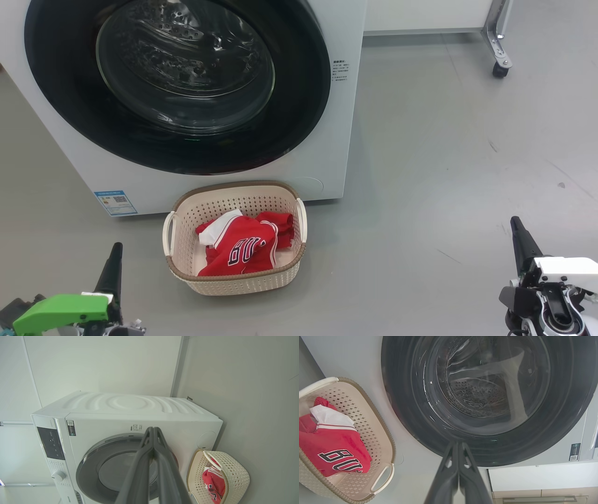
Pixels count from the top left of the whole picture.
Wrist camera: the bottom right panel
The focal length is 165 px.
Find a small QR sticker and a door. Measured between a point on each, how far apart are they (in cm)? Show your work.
Small QR sticker: pixel (574, 452), depth ≈ 41.7 cm
Door: pixel (401, 368), depth ≈ 36.4 cm
Difference across the image ≈ 47.0 cm
Depth difference = 41.7 - 36.4 = 5.3 cm
Distance = √(difference across the image² + depth difference²) = √(47.0² + 5.3²) = 47.3 cm
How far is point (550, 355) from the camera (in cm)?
34.1
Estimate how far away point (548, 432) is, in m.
0.38
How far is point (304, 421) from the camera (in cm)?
34.4
